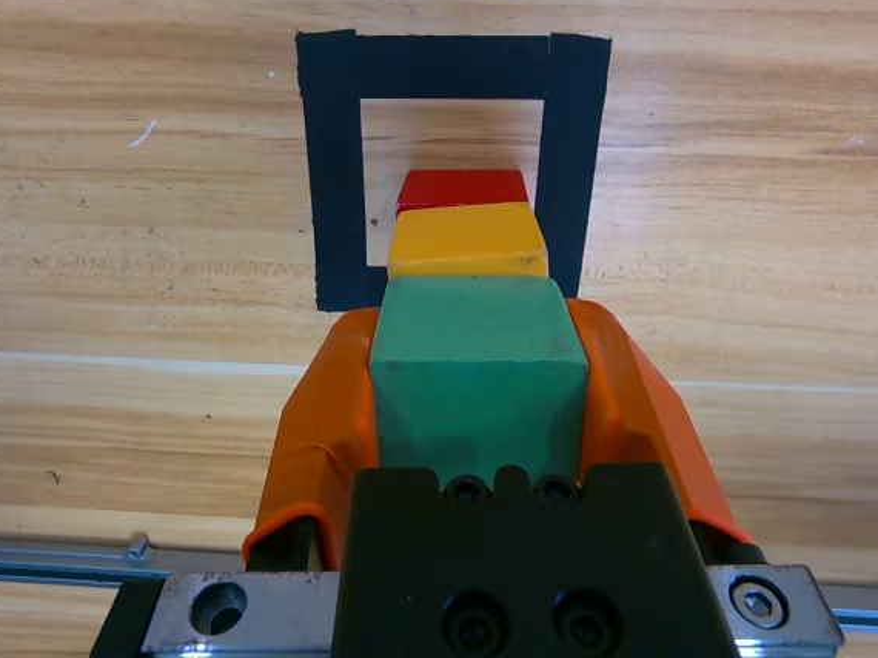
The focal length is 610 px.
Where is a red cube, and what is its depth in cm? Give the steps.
Position in the image: (462, 188)
Edge pixels: (401, 192), (524, 185)
Apparent size = √((524 − 401)² + (192 − 185)²) = 123 px
True size ≈ 4.0 cm
Distance = focal length × true size ÷ apparent size = 610 × 4.0 ÷ 123 = 19.8 cm
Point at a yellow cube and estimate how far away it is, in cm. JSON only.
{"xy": [465, 241], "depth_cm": 15.0}
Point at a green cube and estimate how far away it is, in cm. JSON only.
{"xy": [478, 375], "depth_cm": 11.2}
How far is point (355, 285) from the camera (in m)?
0.238
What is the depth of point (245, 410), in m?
0.269
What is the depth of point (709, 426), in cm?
25.9
